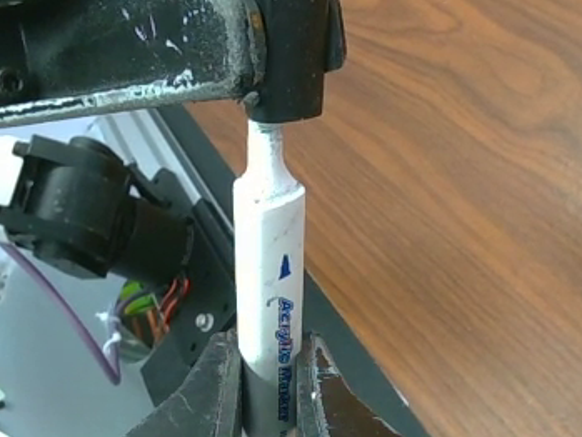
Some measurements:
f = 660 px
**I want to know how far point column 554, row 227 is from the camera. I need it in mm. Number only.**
331

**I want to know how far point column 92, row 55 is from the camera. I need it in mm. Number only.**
120

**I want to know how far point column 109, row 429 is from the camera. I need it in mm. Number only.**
520

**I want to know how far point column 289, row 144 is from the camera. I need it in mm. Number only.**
505

